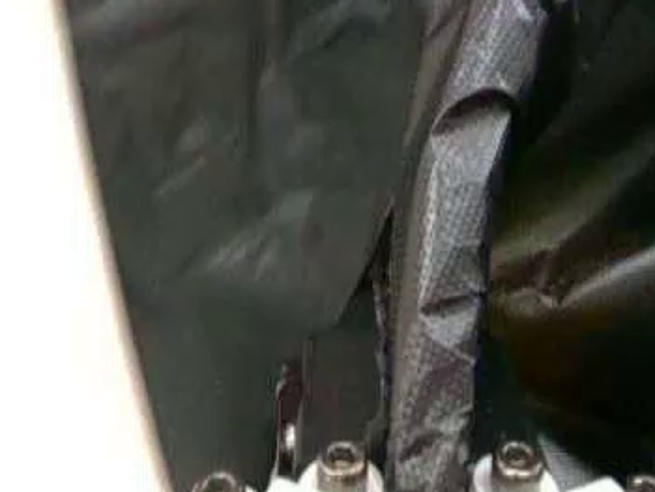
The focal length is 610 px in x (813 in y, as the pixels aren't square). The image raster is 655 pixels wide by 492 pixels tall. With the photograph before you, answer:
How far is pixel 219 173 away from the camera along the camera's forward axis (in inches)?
10.31

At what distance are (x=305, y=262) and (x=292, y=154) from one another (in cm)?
3.9

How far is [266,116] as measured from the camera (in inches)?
10.99

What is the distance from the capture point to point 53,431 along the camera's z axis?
0.851ft

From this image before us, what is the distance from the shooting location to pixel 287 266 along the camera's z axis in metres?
0.288

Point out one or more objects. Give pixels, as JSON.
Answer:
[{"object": "garbage bag", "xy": [446, 367]}]

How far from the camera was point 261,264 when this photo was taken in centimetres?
27.9

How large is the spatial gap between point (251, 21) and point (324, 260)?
0.296ft

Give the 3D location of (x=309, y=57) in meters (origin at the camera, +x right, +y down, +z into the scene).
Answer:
(-0.008, -0.065, 0.291)

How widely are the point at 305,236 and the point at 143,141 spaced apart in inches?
3.39

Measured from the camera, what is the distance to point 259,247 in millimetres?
278

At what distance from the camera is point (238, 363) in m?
0.271

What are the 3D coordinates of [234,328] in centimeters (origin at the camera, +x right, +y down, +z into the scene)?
(-4.1, 2.8, 27.0)

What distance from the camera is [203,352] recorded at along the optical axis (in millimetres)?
263
